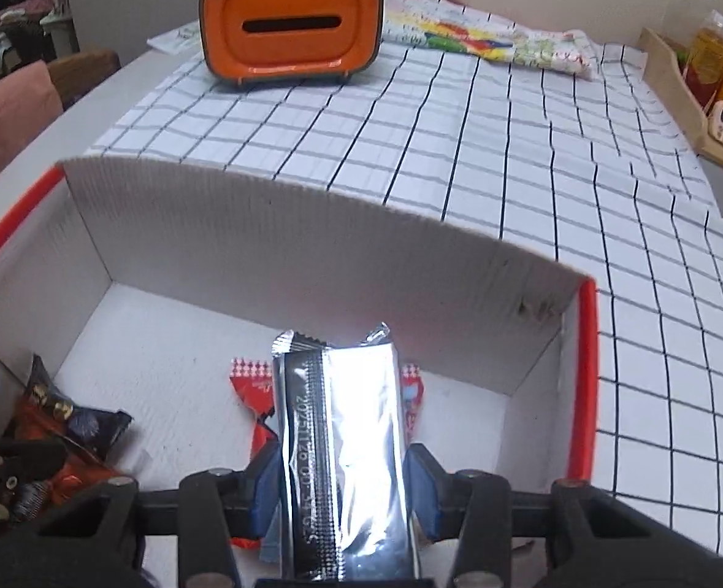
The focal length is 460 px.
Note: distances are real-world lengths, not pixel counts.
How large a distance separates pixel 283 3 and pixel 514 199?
0.304 meters

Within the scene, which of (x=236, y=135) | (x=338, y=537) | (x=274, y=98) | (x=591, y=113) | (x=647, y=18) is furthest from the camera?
(x=647, y=18)

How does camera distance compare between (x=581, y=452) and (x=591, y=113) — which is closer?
(x=581, y=452)

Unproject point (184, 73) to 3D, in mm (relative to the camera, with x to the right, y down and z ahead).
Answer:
(-216, -281, 496)

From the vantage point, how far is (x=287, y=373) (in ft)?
0.480

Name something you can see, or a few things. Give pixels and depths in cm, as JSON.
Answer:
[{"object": "silver packet", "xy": [343, 451], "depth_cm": 13.2}, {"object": "white box", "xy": [294, 236], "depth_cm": 21.6}]

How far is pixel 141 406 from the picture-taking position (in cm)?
23.9

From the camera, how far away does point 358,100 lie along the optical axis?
0.469 meters

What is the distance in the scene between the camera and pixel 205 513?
7.2 centimetres

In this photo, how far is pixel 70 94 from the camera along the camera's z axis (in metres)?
0.569

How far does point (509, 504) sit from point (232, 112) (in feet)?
1.520

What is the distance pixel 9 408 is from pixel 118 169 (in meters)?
0.153

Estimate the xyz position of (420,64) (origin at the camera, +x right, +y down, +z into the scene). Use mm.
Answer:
(78, -305, 548)

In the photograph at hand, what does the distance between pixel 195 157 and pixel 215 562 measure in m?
0.397

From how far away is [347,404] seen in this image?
0.464 feet

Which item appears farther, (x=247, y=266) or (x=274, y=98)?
(x=274, y=98)

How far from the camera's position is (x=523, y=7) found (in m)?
0.695

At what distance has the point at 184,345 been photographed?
0.869 ft
